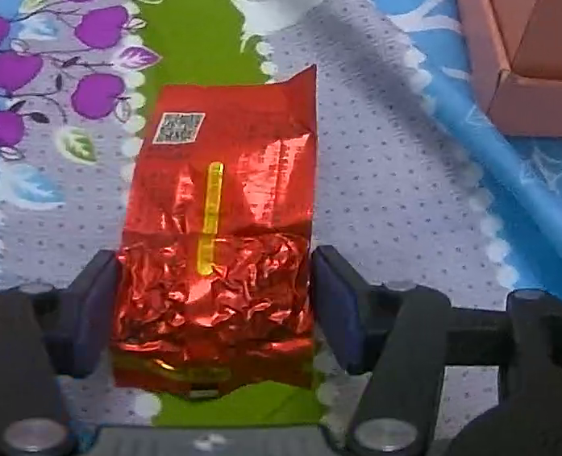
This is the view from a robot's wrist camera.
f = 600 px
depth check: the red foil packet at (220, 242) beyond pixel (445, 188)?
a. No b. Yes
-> a
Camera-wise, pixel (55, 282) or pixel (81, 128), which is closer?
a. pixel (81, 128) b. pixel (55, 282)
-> b
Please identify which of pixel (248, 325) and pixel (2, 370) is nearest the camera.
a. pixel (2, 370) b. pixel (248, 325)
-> a
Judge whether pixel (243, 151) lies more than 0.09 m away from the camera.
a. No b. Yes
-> b
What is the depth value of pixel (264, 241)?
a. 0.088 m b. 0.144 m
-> b
